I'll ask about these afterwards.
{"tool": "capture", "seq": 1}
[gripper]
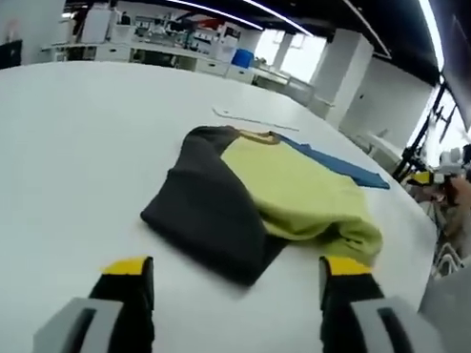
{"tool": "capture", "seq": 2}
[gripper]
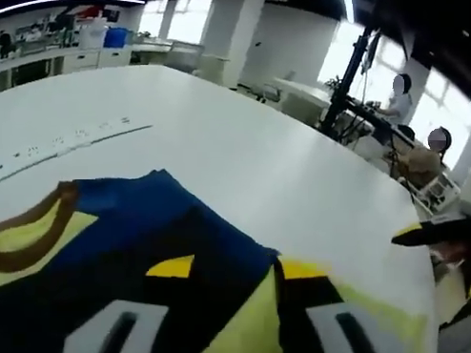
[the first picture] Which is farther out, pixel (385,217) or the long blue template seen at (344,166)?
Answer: the long blue template seen at (344,166)
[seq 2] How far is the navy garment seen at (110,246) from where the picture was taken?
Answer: 13.0 cm
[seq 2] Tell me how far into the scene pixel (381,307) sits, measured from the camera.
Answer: 14.1 cm
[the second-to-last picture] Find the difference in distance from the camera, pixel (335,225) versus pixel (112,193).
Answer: 3.4 cm
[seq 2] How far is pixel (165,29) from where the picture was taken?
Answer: 464.1 cm
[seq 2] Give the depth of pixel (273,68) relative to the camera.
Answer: 444.1 cm
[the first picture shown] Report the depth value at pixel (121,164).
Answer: 22.8 cm
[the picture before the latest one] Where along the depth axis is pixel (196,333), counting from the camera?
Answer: 11.3 cm
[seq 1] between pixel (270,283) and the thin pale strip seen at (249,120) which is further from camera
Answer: the thin pale strip seen at (249,120)
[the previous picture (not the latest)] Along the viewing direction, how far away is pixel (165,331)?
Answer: 10.6 cm
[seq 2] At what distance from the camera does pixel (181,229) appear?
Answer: 16.7 cm
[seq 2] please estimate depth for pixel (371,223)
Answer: 26.7 cm
